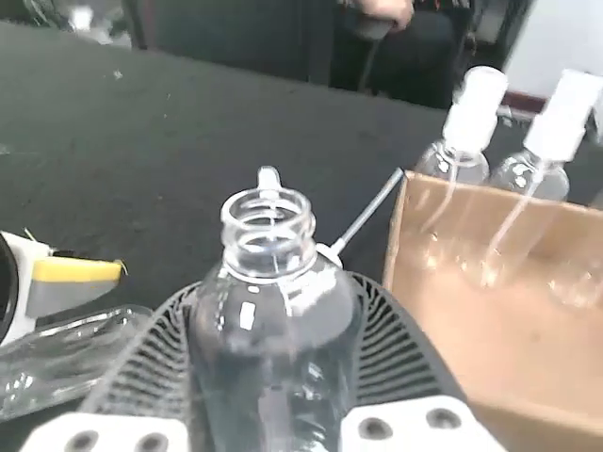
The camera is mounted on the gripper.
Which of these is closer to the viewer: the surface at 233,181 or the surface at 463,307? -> The surface at 463,307.
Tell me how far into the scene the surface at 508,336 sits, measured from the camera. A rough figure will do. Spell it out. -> Three hundred ten millimetres.
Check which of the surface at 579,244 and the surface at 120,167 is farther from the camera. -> The surface at 120,167.
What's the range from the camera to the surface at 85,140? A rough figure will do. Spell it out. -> Four hundred thirty-eight millimetres.
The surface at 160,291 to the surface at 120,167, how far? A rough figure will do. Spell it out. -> One hundred fifty-six millimetres.
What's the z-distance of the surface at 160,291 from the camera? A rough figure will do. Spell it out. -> Three hundred nineteen millimetres.
